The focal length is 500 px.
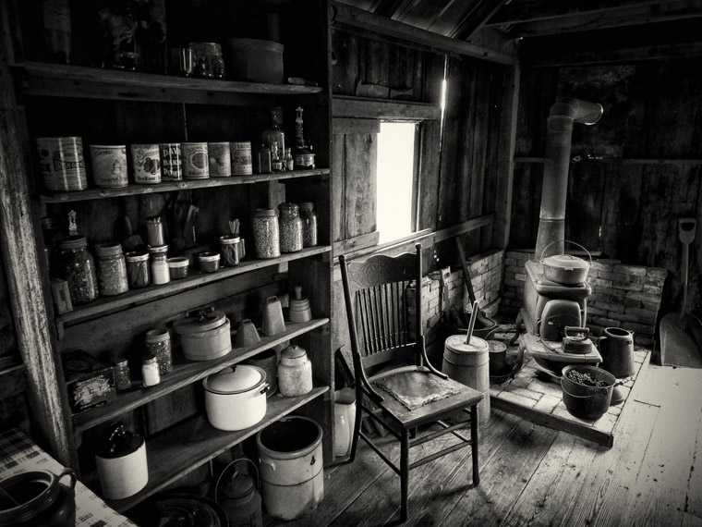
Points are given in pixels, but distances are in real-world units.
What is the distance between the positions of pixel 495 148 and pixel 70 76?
13.3 ft

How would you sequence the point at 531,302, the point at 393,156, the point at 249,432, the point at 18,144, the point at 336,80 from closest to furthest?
the point at 18,144 < the point at 249,432 < the point at 336,80 < the point at 393,156 < the point at 531,302

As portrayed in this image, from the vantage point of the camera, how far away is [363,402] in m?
2.81

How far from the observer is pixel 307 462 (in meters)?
2.46

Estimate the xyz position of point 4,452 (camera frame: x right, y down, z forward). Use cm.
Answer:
(-114, 62, 166)

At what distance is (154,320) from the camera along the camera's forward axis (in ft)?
7.23

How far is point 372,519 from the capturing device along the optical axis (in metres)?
2.52

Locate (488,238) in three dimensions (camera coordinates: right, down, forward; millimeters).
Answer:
(1365, -244, 5023)

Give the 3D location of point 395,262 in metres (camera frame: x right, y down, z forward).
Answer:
(0.25, -0.01, 2.84)

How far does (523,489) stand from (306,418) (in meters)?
1.23

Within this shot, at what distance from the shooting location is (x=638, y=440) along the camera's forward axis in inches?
124

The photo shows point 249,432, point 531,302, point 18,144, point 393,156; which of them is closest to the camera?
point 18,144

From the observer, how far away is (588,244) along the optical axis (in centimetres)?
484

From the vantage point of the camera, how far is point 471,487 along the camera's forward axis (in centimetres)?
274

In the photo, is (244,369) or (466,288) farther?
(466,288)

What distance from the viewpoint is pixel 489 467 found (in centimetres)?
291

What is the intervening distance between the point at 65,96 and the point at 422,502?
8.00 feet

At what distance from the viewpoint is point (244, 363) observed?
8.38 ft

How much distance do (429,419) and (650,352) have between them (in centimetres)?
286

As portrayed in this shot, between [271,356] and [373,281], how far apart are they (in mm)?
685

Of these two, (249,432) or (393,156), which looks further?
(393,156)

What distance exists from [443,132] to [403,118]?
0.66m

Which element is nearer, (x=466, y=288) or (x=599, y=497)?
(x=599, y=497)
